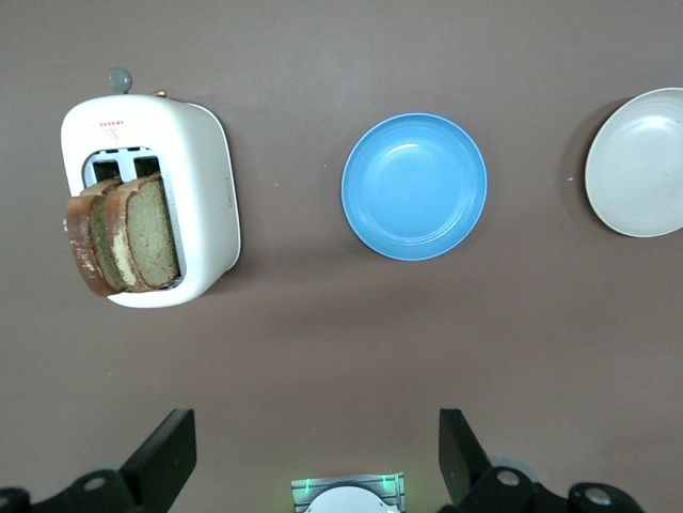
For horizontal centring in the image, the toast slice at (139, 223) has to move to the right.
the location of the toast slice at (139, 223) relative to the toaster at (129, 136), in camera left/right, up/down, forward/back: 18 mm right, 88 mm down and 17 mm back
